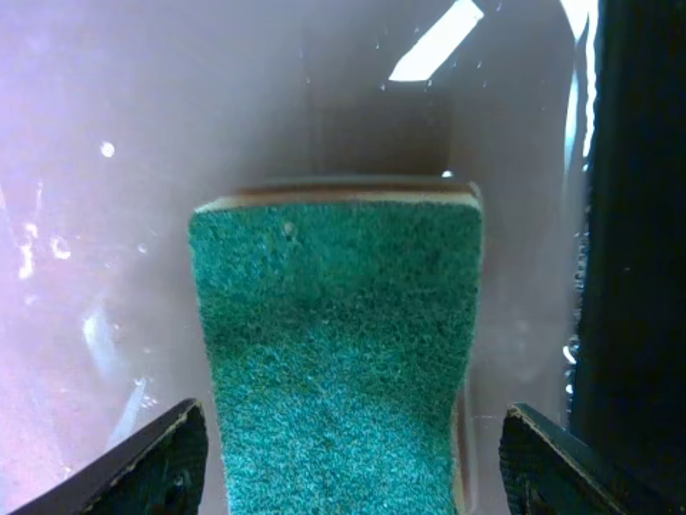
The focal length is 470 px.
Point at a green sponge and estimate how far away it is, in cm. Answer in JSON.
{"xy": [337, 281], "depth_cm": 8.6}
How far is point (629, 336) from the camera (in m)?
0.10
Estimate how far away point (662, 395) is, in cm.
9.4
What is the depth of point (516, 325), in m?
0.12
